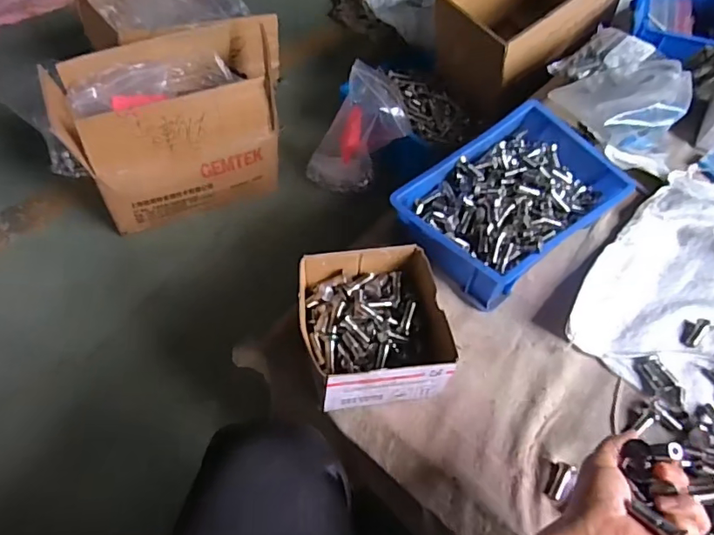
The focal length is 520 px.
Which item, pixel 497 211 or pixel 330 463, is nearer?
pixel 330 463

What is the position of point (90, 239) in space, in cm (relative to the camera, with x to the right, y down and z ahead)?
(-56.3, -5.9, 107.6)

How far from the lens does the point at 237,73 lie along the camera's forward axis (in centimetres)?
118.3

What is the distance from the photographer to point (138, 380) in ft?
3.110

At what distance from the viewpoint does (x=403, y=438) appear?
53.3cm

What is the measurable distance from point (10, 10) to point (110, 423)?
1.450 metres

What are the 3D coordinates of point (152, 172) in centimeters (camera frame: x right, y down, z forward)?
(-38.4, -17.8, 96.5)

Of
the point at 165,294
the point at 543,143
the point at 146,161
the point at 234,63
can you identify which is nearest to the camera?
the point at 543,143

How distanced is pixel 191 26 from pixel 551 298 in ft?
2.945

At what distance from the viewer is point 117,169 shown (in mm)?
936

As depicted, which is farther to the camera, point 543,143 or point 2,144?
point 2,144

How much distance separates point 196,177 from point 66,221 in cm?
33.2

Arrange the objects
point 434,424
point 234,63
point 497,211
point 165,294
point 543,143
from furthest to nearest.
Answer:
1. point 234,63
2. point 165,294
3. point 543,143
4. point 497,211
5. point 434,424

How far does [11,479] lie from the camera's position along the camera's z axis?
78.7 centimetres

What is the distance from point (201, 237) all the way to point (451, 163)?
611 millimetres

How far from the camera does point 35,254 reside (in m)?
1.044

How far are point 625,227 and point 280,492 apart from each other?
566mm

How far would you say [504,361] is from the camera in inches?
23.27

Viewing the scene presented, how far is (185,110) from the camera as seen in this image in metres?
0.922

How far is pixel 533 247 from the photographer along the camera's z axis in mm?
588

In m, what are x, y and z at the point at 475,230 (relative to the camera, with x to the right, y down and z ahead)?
(0.138, -0.044, 0.614)

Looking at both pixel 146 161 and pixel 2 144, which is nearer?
pixel 146 161

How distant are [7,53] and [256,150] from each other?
1006 mm
